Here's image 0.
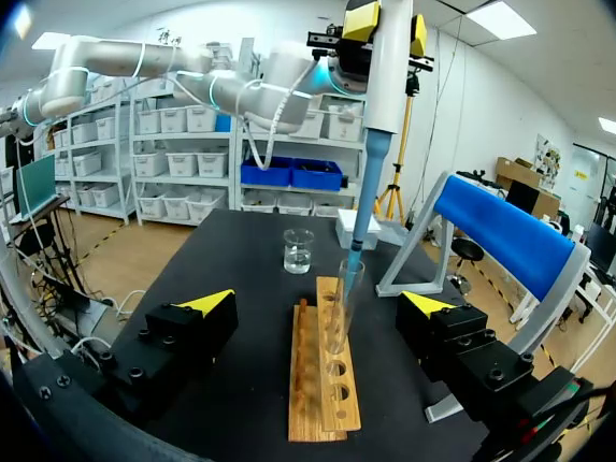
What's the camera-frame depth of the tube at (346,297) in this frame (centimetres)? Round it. Depth: 19cm.
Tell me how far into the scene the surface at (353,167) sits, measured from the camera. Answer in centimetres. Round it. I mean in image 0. Maybe 235cm.
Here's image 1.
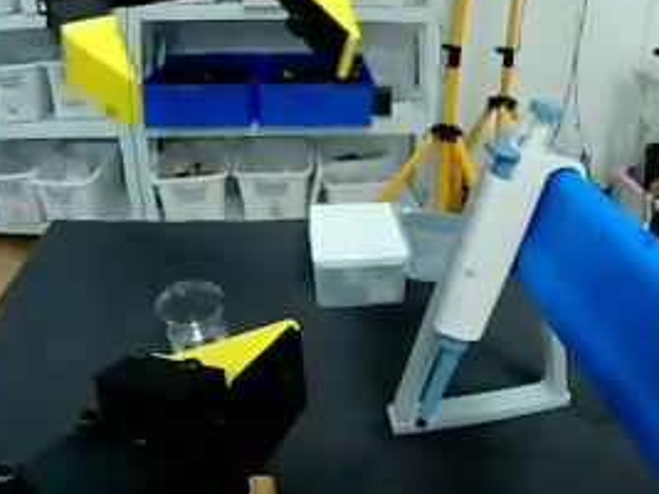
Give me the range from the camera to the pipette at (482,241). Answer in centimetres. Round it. Roughly 27cm from the viewpoint.
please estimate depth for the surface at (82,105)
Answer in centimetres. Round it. 186cm or so.
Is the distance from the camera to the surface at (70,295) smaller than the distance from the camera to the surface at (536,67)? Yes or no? Yes.
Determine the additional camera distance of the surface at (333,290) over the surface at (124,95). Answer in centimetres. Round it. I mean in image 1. My estimate is 43cm.
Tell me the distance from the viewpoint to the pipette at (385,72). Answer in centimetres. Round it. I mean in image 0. Maybe 10cm.
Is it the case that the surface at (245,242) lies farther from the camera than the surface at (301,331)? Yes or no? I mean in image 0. Yes.
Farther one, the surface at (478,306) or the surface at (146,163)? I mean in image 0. The surface at (146,163) sits farther back.
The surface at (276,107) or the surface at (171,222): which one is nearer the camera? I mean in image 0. The surface at (276,107) is in front.
